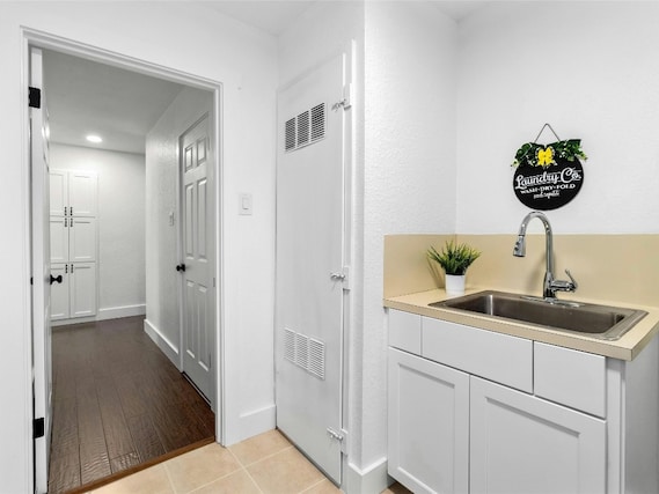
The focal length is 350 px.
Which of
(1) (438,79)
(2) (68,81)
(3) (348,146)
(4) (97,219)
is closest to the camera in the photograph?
(3) (348,146)

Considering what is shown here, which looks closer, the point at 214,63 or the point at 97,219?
the point at 214,63

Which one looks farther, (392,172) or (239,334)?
(239,334)

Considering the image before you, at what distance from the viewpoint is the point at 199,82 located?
6.12 feet

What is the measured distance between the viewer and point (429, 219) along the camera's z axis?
1.88 metres

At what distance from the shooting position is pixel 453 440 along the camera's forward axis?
4.47 feet

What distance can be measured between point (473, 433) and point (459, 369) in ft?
0.75

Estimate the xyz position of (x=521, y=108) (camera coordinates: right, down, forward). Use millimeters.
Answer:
(979, -709, 1778)

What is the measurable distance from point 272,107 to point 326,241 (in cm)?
96

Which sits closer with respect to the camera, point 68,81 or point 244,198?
point 244,198

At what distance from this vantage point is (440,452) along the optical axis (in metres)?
1.41

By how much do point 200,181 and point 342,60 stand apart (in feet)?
4.92

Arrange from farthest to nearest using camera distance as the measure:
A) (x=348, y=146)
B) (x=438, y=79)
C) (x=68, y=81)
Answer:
1. (x=68, y=81)
2. (x=438, y=79)
3. (x=348, y=146)

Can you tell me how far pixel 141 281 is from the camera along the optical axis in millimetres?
5200

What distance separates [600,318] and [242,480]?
69.2 inches

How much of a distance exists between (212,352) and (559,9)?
2742 millimetres

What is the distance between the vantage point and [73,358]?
10.9ft

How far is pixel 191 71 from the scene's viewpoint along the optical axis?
1815mm

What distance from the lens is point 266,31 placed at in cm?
206

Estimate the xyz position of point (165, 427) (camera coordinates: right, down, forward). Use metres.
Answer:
(-1.03, 1.13, 2.16)

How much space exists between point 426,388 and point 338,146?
1147 millimetres

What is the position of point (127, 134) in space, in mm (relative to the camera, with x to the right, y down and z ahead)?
(-2465, -1373, 4200)

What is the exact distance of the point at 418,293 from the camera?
1815 mm
